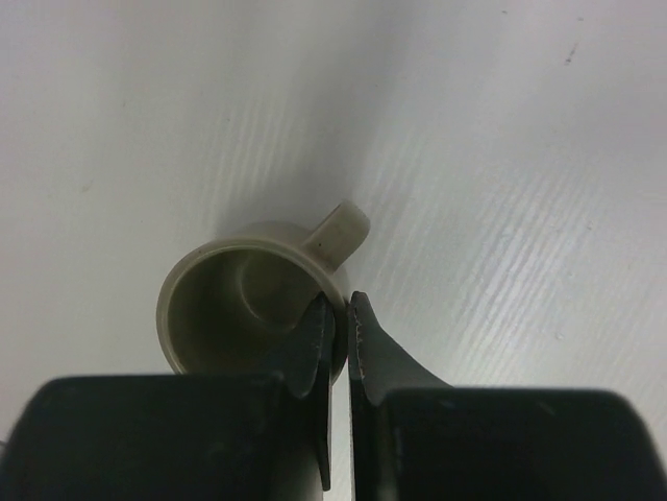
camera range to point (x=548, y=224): 6.7 inches
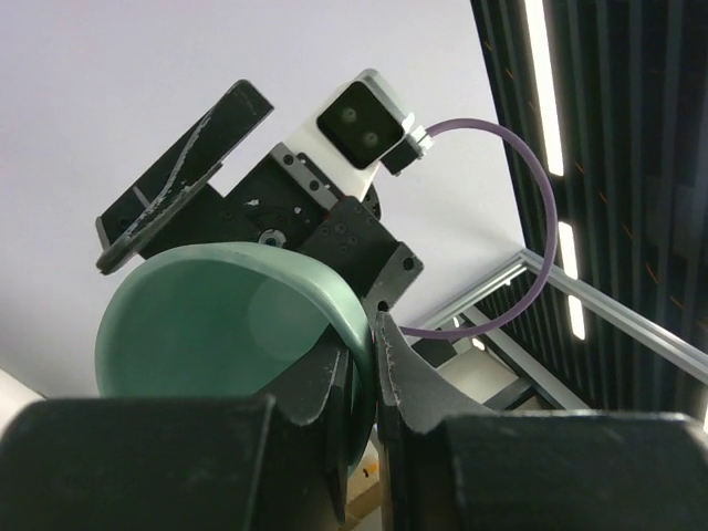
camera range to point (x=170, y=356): 6.1 inches
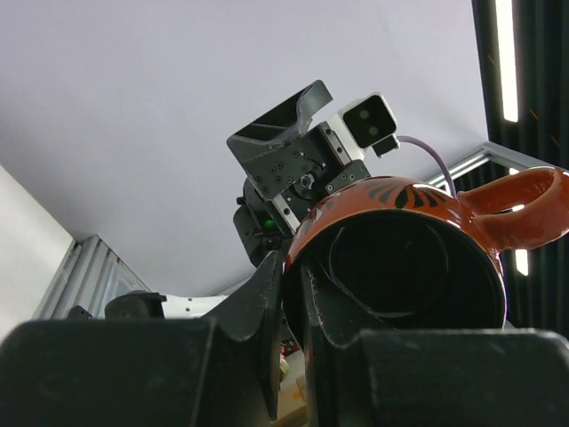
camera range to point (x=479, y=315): 5.1 inches
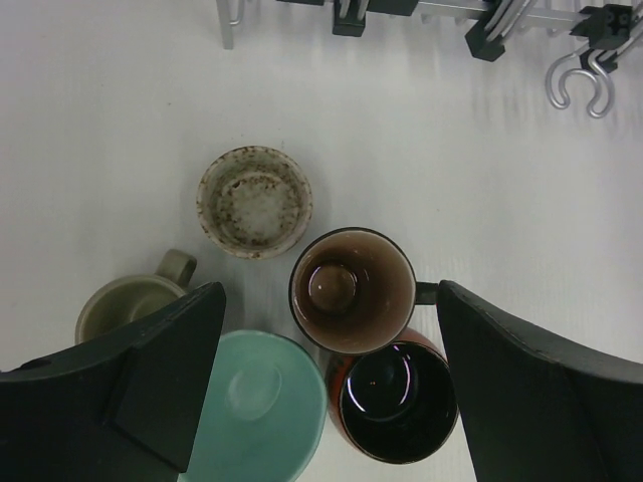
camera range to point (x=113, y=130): 10.9 inches
